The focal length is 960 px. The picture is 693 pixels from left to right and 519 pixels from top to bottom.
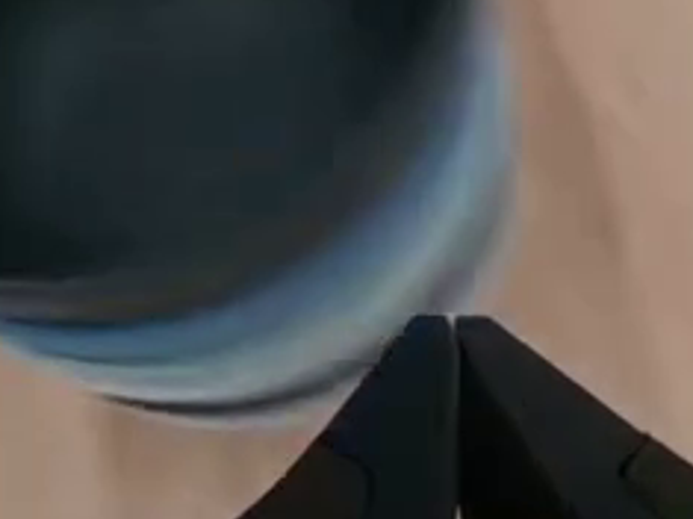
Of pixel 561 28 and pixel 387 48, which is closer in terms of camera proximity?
pixel 387 48

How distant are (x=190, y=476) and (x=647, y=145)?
191 mm

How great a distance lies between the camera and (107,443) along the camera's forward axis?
337mm

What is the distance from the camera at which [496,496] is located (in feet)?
0.28

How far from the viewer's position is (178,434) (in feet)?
1.09

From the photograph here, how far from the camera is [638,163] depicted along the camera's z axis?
0.32 metres

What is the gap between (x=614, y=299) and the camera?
0.31m

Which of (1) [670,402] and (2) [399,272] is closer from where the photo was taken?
(2) [399,272]

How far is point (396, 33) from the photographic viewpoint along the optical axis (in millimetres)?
202

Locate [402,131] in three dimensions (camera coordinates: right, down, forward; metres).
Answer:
(0.010, -0.023, 0.170)

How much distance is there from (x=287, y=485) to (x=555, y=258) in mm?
263

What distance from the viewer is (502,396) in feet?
0.28

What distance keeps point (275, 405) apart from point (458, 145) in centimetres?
6.5

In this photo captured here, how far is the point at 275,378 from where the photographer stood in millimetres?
187

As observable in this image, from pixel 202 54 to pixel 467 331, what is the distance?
144 millimetres

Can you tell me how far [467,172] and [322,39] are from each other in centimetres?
5.0

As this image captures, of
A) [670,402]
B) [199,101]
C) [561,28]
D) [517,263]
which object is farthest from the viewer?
[561,28]

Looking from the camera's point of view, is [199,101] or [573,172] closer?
[199,101]

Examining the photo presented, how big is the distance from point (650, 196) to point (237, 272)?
198mm

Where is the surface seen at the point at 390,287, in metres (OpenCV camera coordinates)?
(0.009, 0.005, 0.186)

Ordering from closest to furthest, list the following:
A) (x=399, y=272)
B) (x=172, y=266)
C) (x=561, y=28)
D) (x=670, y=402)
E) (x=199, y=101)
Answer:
(x=172, y=266)
(x=399, y=272)
(x=199, y=101)
(x=670, y=402)
(x=561, y=28)

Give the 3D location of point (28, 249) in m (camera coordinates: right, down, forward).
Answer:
(-0.065, -0.002, 0.197)

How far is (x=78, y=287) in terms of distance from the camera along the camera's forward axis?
0.16 m
